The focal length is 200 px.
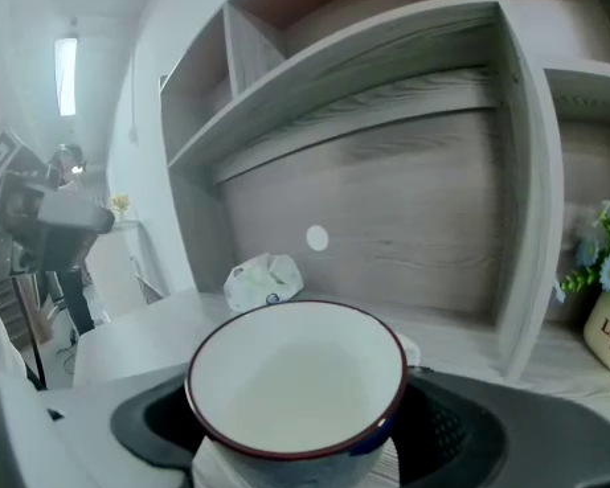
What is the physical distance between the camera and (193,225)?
1.608ft

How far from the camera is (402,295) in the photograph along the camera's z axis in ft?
1.005

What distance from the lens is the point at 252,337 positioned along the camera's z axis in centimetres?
9.3

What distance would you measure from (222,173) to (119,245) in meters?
1.100

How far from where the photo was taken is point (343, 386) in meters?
0.069

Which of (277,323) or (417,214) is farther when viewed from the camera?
(417,214)

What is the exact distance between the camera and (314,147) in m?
0.338

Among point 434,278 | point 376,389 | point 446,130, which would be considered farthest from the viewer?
point 434,278

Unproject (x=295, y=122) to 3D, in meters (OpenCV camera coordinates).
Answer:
(-0.015, -0.216, 0.330)

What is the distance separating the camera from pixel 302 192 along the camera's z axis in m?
0.377

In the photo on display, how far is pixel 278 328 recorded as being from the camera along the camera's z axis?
0.098 m

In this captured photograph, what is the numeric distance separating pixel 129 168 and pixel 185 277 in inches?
50.59

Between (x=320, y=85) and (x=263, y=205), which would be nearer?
(x=320, y=85)

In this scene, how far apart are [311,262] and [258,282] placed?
11.7 centimetres

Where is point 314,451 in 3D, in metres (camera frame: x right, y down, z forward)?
(0.004, 0.065, 0.043)

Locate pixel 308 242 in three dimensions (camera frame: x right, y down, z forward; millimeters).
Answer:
(8, -3, 399)

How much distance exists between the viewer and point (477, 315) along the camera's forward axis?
23.4 cm

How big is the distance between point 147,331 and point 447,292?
1.824ft

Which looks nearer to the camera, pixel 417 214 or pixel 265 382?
pixel 265 382

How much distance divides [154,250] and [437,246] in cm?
165.4

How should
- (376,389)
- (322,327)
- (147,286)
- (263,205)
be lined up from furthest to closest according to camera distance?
(147,286) > (263,205) > (322,327) > (376,389)

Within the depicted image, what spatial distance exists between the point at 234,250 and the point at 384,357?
21.26 inches

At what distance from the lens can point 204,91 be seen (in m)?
0.459
